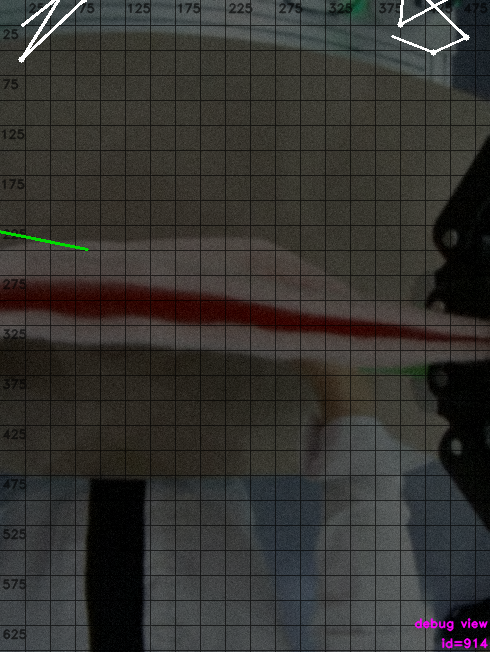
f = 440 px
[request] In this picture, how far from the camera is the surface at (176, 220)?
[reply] The depth is 51.5 centimeters.
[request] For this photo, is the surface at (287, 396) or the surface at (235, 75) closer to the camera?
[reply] Closer: the surface at (235, 75)
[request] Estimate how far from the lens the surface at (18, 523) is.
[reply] About 48.8 centimeters.
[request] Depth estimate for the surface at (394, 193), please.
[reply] Depth: 55.3 centimeters.
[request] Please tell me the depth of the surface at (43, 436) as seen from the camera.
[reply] The surface at (43, 436) sits about 54.6 centimeters away.
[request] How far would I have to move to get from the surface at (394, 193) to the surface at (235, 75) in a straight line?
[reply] 26.2 centimeters
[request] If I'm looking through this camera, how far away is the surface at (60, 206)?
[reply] Depth: 48.8 centimeters.
